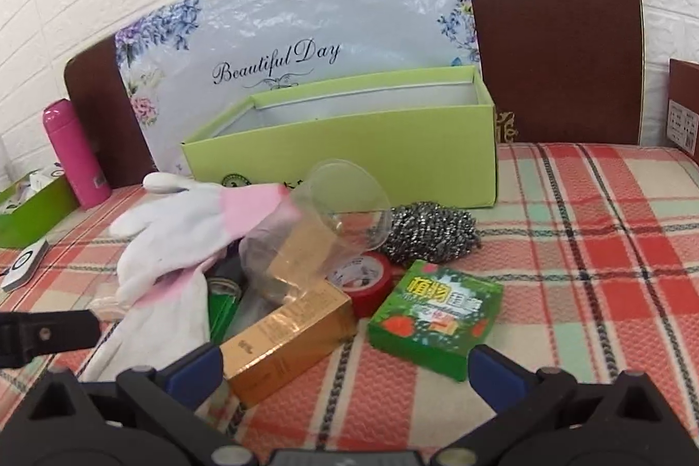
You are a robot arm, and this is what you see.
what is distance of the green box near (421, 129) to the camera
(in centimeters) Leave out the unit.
27.2
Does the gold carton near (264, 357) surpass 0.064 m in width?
No
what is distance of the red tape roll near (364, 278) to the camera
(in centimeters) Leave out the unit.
24.1
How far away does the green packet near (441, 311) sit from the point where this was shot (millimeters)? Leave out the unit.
205
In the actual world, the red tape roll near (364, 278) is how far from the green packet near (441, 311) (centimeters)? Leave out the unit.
5.7
